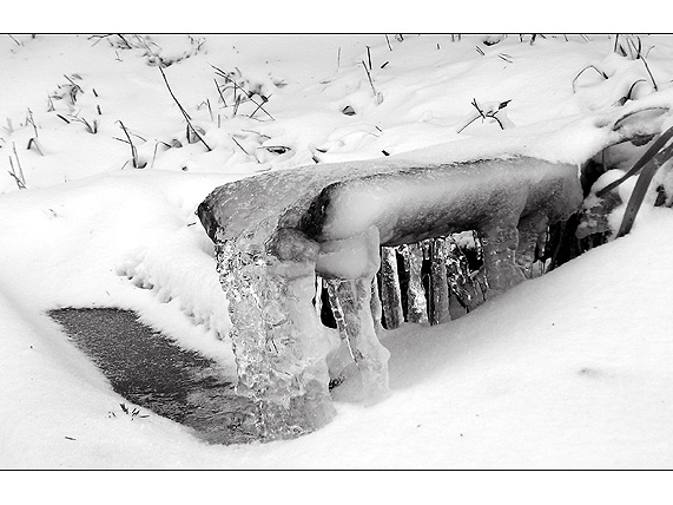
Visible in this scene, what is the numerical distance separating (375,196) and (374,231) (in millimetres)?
82

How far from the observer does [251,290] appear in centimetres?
169

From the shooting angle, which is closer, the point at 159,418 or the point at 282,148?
the point at 159,418

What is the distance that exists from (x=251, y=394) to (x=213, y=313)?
3.07 feet

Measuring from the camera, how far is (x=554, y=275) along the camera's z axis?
6.10ft

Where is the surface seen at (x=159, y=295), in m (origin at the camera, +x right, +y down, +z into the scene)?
(-0.66, 0.16, 2.98)

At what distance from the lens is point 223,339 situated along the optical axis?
2.58 meters

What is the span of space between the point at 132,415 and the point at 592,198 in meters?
1.25

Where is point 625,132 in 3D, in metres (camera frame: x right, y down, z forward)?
(0.73, -0.30, 2.01)

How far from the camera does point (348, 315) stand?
1.62 m

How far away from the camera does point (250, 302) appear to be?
1713 mm

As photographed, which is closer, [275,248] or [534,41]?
[275,248]

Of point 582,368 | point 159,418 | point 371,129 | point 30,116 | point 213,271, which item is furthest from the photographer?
point 30,116

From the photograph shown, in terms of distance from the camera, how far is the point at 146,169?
163 inches

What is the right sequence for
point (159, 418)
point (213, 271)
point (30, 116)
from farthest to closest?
point (30, 116) → point (213, 271) → point (159, 418)

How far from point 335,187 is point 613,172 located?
0.90 meters

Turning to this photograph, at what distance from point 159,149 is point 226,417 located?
2.93 metres

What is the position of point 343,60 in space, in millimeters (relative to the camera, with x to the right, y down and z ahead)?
(47, -1269, 5308)

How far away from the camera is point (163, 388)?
2235mm

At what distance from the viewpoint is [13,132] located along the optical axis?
4.99 metres

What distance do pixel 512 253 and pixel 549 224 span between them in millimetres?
201

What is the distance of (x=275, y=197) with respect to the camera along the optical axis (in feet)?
5.66

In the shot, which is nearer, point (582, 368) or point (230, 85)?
point (582, 368)
